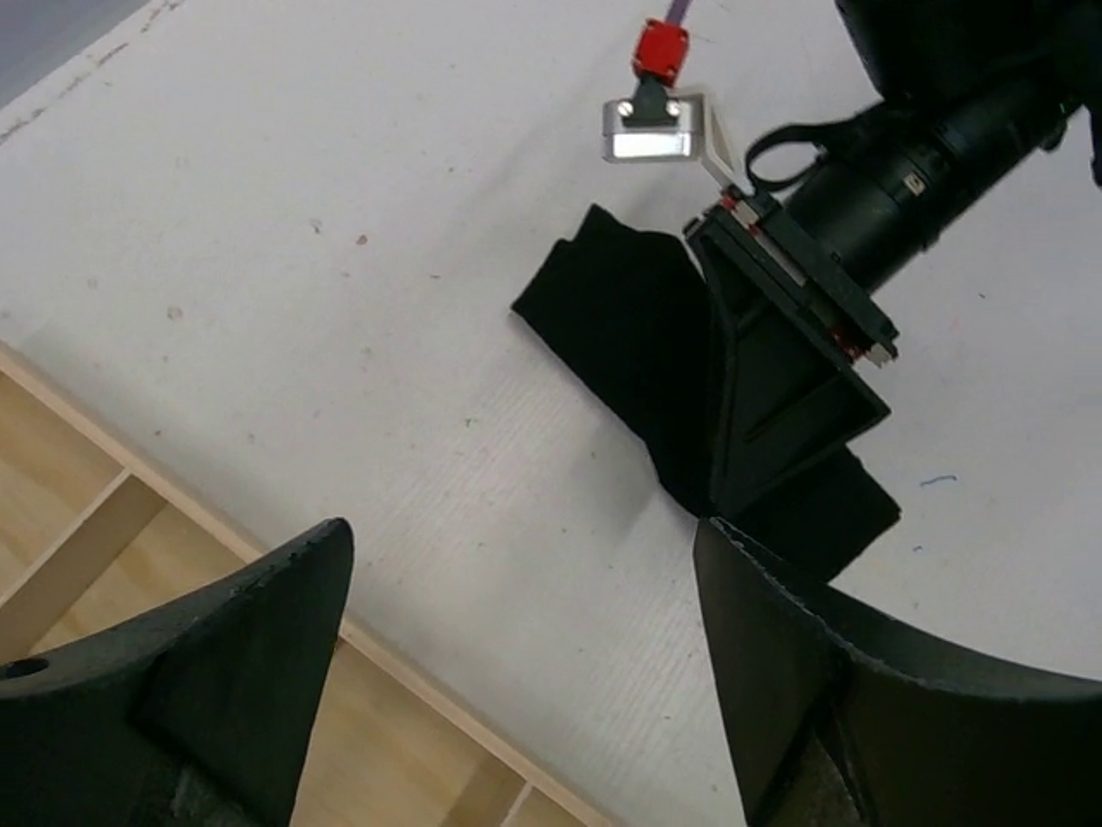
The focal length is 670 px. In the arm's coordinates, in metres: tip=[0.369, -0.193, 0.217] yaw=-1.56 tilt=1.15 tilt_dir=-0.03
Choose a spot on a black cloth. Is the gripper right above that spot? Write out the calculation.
Black cloth: at (617, 300)
Where the gripper would land: (501, 586)
Offset right in the image ≈ 0.063 m
Offset up in the image ≈ 0.164 m
Image right, in the arm's axes = (cos(yaw), sin(yaw)) = (cos(-1.56), sin(-1.56)) = (0.011, -1.000)
Image up, in the arm's axes = (-sin(yaw), cos(yaw)) = (1.000, 0.011)
Move = offset right × image right + offset up × image up = 0.063 × (0.011, -1.000) + 0.164 × (1.000, 0.011) = (0.165, -0.061) m
Goal = tip + move = (0.369, -0.193) + (0.165, -0.061) = (0.534, -0.254) m
Length of the move = √(0.165² + (-0.061)²) = 0.176 m
Lined up (within 0.02 m)? 0.176 ≥ 0.02, so no
